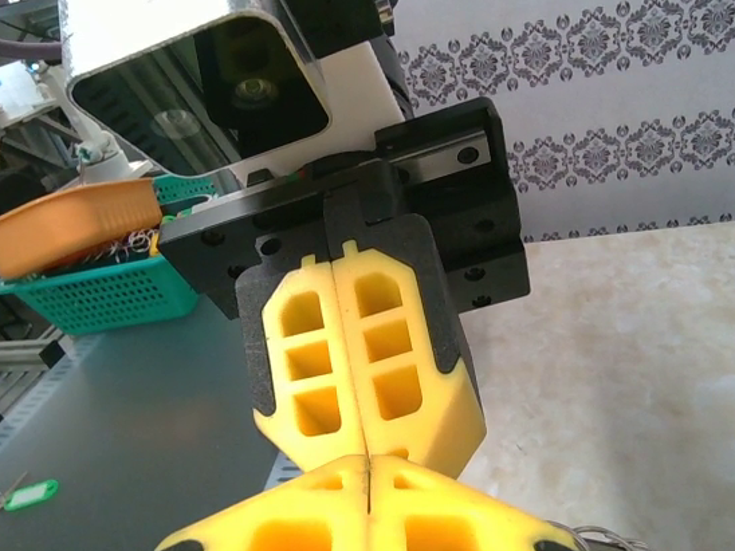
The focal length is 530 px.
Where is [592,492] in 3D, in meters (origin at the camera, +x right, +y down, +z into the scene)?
(0.156, 0.151, 0.361)

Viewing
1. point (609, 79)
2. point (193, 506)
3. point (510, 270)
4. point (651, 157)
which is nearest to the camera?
point (510, 270)

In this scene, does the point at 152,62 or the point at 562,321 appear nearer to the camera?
the point at 152,62

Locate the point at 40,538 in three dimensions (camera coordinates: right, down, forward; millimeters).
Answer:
(-283, 228, 450)

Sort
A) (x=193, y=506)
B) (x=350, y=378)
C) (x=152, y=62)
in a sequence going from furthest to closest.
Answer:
(x=193, y=506) → (x=350, y=378) → (x=152, y=62)

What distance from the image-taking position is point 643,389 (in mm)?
423

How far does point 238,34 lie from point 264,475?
0.416 metres

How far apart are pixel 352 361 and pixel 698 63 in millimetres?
626

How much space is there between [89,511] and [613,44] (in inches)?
27.54

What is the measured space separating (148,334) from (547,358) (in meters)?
0.501

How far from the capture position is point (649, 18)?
1.812 ft

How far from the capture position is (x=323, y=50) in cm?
11.8

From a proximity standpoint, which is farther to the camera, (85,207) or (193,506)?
(85,207)

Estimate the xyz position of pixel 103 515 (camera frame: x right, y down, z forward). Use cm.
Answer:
(-23.0, 20.9, 45.2)

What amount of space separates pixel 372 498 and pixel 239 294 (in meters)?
0.075

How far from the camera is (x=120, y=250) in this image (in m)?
0.673

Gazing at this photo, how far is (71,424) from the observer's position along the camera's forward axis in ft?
1.877

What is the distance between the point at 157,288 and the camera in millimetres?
658

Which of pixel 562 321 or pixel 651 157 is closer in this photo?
pixel 562 321

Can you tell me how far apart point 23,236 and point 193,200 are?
251 mm

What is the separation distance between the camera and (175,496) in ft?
1.480

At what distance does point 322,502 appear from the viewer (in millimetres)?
73

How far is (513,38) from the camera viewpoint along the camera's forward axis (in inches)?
23.15
